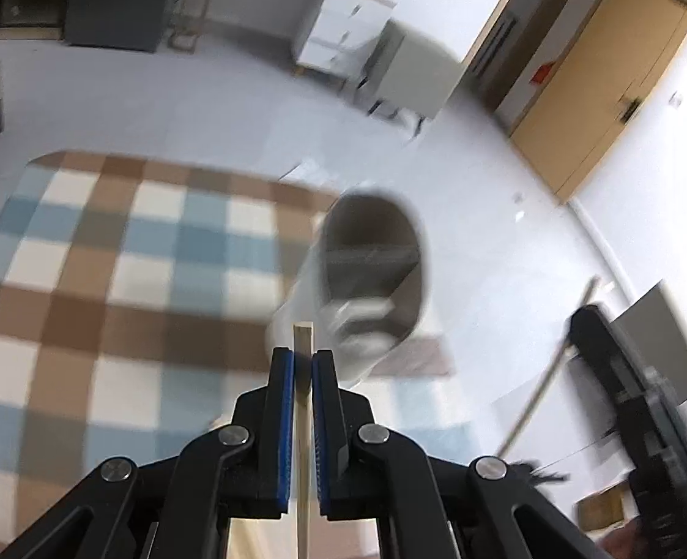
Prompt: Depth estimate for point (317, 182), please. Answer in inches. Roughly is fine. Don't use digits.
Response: Forty-seven inches

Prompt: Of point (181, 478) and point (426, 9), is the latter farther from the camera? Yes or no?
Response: Yes

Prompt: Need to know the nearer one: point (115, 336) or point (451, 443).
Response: Point (115, 336)

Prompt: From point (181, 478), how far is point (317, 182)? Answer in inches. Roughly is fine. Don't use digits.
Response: Forty-six inches

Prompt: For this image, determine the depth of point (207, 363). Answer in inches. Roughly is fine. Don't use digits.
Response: Thirteen inches

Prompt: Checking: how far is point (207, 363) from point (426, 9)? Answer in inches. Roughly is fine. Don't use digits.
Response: Ninety-two inches

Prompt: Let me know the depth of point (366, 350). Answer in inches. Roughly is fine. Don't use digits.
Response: Twelve inches

